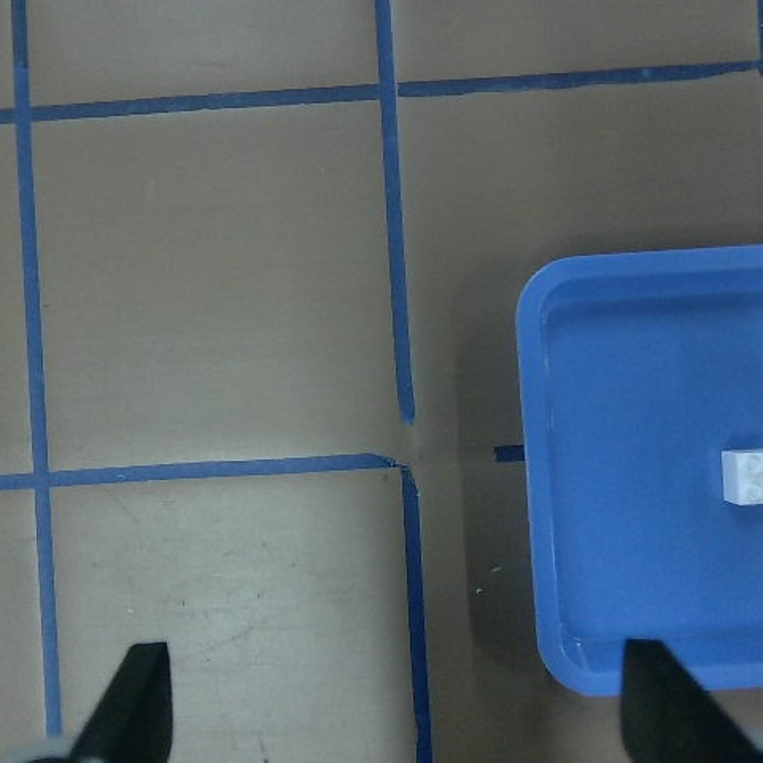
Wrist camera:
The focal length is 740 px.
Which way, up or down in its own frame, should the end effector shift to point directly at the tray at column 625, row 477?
Down

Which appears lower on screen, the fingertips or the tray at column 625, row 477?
The fingertips

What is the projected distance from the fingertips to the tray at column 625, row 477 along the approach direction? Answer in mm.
312mm

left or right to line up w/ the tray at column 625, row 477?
Right

